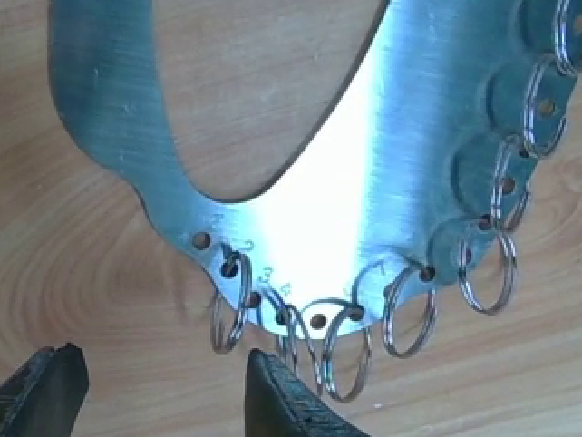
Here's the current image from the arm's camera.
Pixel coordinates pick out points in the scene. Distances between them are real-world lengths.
From the spot at (x=260, y=138) to the spot at (x=399, y=115) it is 3.2 cm.
The distance between the camera and the spot at (x=75, y=291) comes out to 17.1 cm.
Measured from the camera, the closer of the spot at (x=318, y=57) and the spot at (x=446, y=332) is the spot at (x=318, y=57).
Along the camera's viewing axis, the spot at (x=260, y=138) is 17.5 cm out.
In camera coordinates, the spot at (x=399, y=115) has a depth of 18.3 cm.
The spot at (x=407, y=356) lies at a distance from the spot at (x=537, y=80) of about 7.2 cm.
